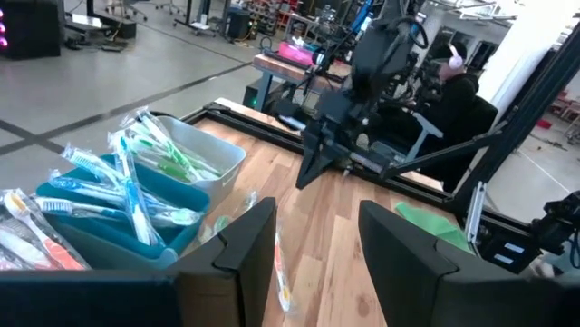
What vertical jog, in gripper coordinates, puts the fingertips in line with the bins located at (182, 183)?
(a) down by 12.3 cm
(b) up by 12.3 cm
(a) down by 12.3 cm
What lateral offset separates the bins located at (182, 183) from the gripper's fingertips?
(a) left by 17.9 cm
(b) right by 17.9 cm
(a) left by 17.9 cm
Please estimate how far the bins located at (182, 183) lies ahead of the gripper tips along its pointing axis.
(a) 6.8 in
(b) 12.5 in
(b) 12.5 in
